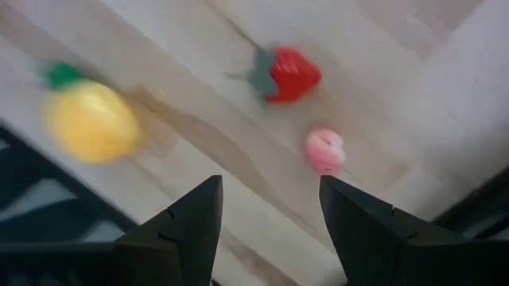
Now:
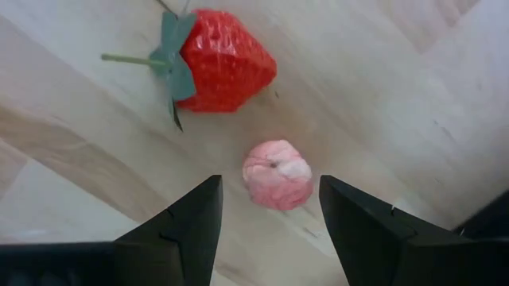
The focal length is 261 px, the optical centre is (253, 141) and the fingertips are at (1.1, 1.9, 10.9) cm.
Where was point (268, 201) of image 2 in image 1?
[320, 167]
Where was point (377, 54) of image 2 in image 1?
[391, 63]
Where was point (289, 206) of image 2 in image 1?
[333, 171]
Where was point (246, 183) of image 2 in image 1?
[306, 155]
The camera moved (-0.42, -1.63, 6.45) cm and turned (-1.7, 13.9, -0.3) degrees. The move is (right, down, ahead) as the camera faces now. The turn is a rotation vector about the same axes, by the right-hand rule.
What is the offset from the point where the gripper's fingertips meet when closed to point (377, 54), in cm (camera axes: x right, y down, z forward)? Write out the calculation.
In image 1: (391, 63)
Lens distortion: small
With the camera's turn undone = (391, 63) rotated by (1.7, -13.9, 0.3) degrees = (319, 62)
Disparity in x = 319 - 377 = -58 px
Pixels from centre = 319 - 253 = 66 px
Depth = (focal length * move right - pixels from centre * move ahead) / disparity = (261 * (-0.42) - 66 * 6.45) / (-58) = (-109.62 - 425.7) / (-58) = -535.32 / (-58) = 9.2 cm
Right of the camera = (x - centre x) * depth / focal length = (377 - 253) * 9.2 / 261 = 4.4 cm
Down from the camera = (y - centre y) * depth / focal length = (54 - 141) * 9.2 / 261 = -3.1 cm
From the fingertips = (right, down, depth) - fingertips = (4.4, -3.1, 9.2) - (1.1, 1.9, 10.9) = (3.3, -5.0, -1.7) cm
Between the fingers? no
